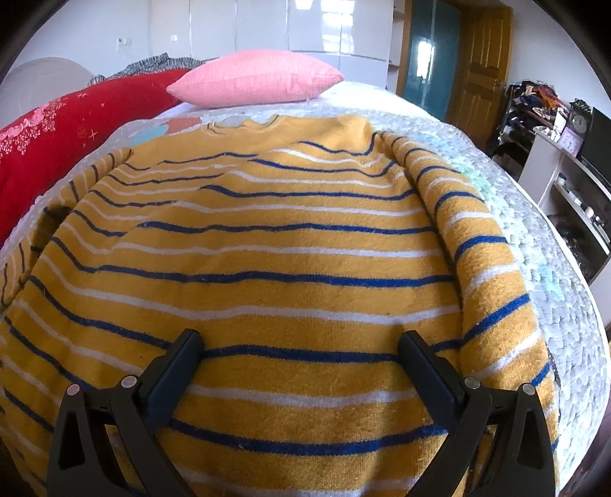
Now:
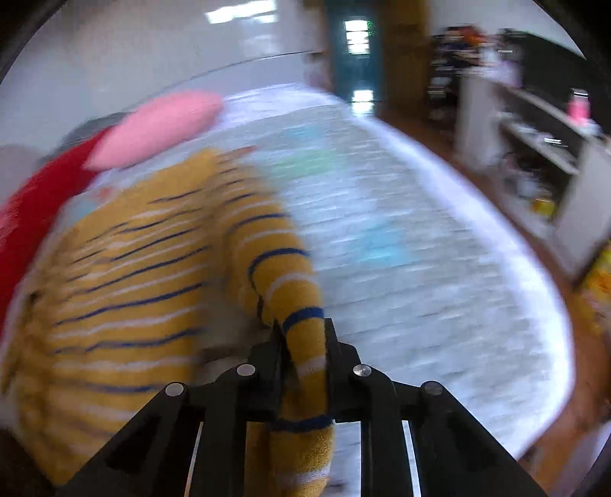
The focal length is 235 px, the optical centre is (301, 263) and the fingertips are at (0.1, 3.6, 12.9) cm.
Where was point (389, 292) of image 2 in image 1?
[563, 320]
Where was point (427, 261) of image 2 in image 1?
[571, 302]
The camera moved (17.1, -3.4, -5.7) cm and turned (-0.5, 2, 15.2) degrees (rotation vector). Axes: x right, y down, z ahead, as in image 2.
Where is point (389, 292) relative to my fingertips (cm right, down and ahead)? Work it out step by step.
Same point in image 1: (563, 320)
Lens distortion: too large to triangulate
Depth: about 16.8 cm
Right of the camera: about 6.6 cm
Down from the camera: about 2.2 cm
Offset = (right, down, depth) - fingertips = (6.6, 2.2, 16.8) - (0.1, 3.6, 12.9) = (6.5, -1.4, 3.9) cm
Between the fingers? no
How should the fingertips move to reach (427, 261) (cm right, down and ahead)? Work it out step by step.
Same point in image 1: (571, 302)
Lens distortion: too large to triangulate
Depth: about 18.0 cm
Right of the camera: about 10.7 cm
Down from the camera: about -0.2 cm
Offset = (right, down, depth) - fingertips = (10.7, -0.2, 18.0) - (0.1, 3.6, 12.9) = (10.6, -3.8, 5.1) cm
Between the fingers? no
